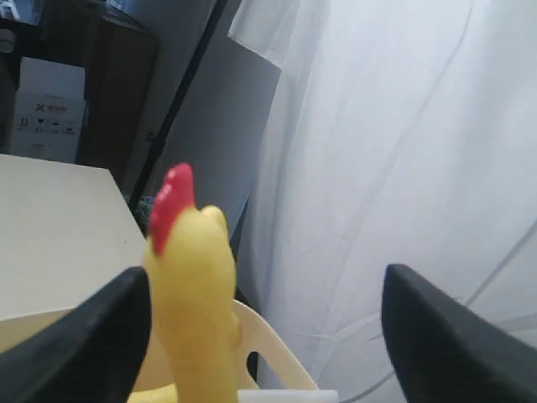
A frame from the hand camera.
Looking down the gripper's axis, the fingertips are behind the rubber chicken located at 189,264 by 16 millimetres.
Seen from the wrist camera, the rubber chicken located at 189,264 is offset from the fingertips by 25 millimetres left.
